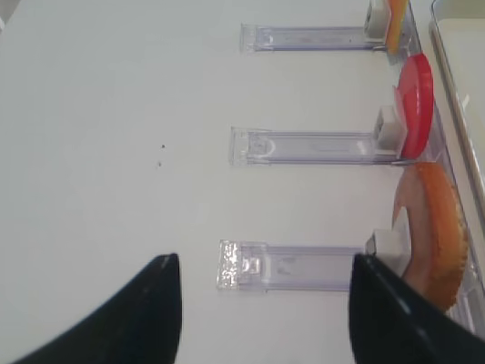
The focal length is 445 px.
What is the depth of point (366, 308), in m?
0.102
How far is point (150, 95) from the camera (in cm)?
44.4
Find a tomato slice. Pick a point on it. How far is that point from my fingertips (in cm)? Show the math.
Where the fingertips would meet: at (265, 271), depth ≈ 12.1 cm
Tomato slice: at (416, 106), depth ≈ 33.5 cm
Forward = object depth - fingertip depth = 33.5 - 12.1 = 21.4 cm
Right of the fingertips ≈ 11.4 cm
Down from the fingertips ≈ -7.4 cm
Total distance = √(forward² + right² + down²) = √(21.4² + 11.4² + (-7.4)²) = 25.4 cm
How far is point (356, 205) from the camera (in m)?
0.363
